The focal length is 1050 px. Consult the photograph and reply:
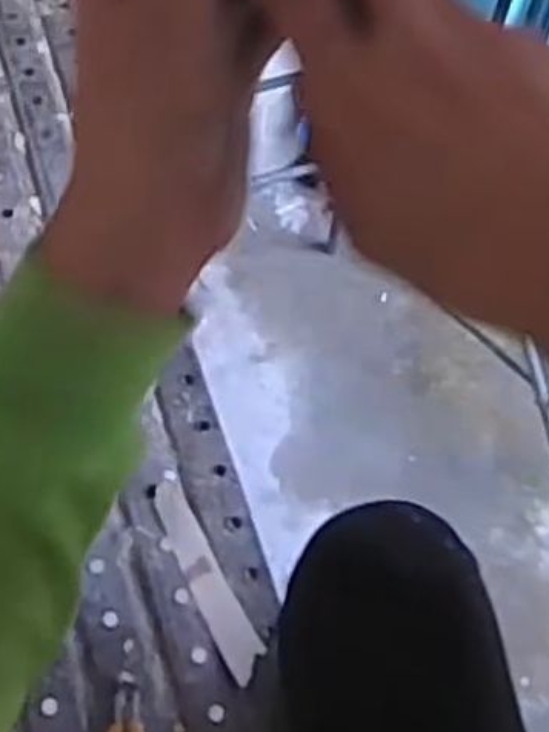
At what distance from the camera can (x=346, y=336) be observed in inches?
108.29

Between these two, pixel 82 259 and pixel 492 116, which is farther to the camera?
pixel 82 259

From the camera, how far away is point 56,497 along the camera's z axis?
0.33 m

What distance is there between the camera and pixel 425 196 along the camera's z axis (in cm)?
27.8

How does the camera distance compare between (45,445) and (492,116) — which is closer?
(492,116)

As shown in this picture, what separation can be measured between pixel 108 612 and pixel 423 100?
0.79 m

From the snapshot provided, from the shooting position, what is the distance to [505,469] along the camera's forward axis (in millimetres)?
2575

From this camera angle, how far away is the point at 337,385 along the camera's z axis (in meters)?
2.77

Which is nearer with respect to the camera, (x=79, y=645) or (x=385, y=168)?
(x=385, y=168)

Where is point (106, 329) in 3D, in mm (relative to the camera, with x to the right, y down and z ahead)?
(-51, -11, 321)

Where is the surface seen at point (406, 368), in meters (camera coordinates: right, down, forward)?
(0.334, -0.001, 2.712)

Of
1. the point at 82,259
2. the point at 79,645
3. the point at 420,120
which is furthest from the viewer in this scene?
the point at 79,645

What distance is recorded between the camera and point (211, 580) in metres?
1.01

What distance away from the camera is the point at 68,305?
0.31 m

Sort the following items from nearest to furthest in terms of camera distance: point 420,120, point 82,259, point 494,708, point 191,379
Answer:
point 420,120 → point 82,259 → point 494,708 → point 191,379

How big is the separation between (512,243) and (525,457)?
234.0 cm

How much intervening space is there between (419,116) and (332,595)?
36.1 cm

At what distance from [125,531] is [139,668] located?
0.12 meters

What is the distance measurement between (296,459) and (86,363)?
2.48 m

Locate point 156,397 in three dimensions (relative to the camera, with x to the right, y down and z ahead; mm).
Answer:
(-121, 30, 1090)

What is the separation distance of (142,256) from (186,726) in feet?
2.37

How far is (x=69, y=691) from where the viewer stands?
0.96 meters

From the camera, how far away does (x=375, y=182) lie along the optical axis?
0.29 meters
